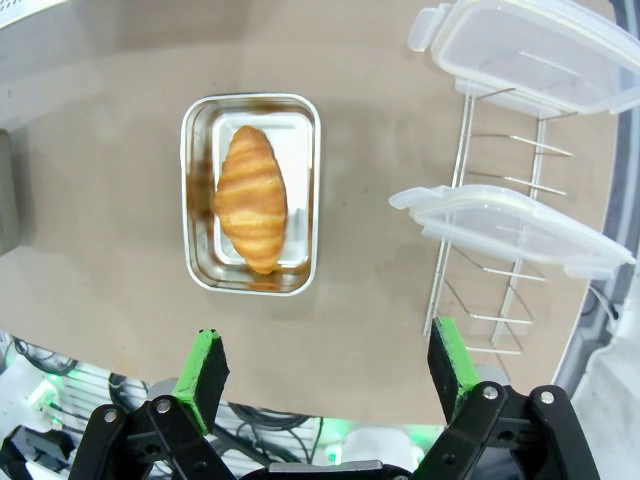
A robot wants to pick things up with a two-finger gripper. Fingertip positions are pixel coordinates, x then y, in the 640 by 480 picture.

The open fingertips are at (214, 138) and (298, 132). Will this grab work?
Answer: No

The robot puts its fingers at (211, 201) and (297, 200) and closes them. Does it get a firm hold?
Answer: Yes

